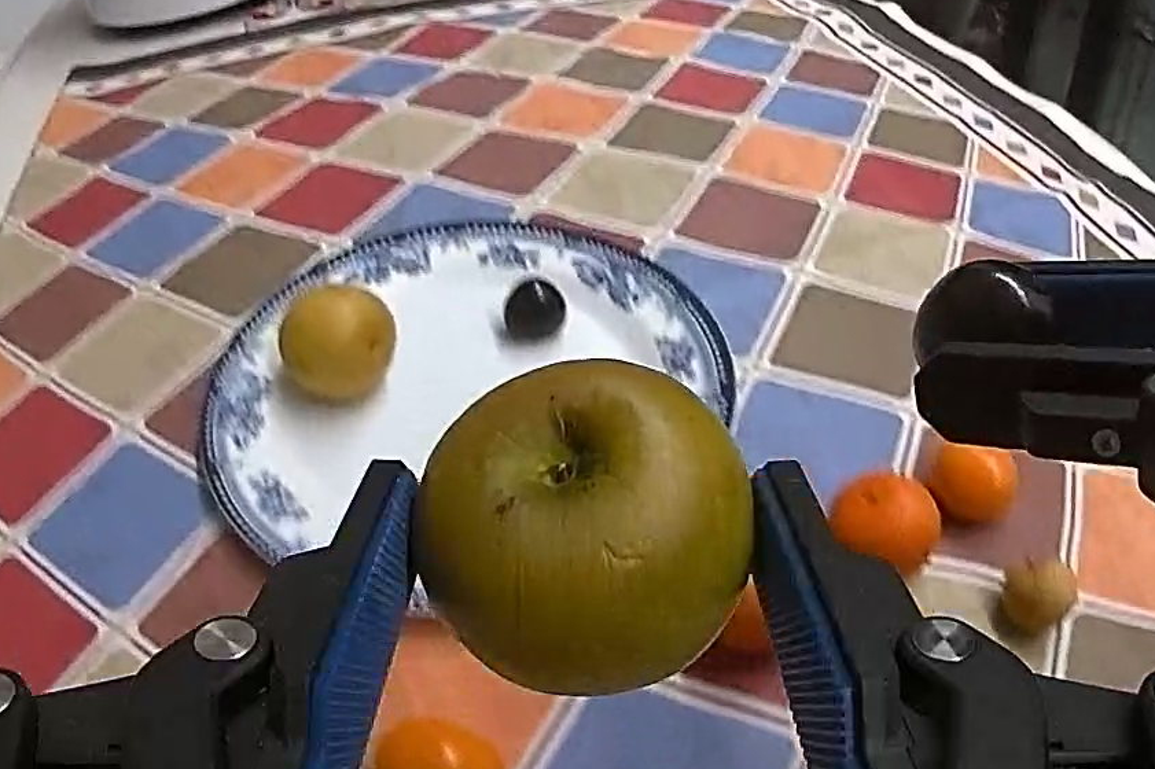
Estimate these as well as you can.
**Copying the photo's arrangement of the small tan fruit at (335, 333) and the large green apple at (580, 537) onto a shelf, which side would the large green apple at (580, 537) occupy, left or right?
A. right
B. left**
A

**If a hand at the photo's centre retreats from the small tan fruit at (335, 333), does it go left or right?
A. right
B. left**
A

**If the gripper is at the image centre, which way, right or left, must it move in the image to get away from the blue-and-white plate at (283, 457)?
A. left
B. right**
B

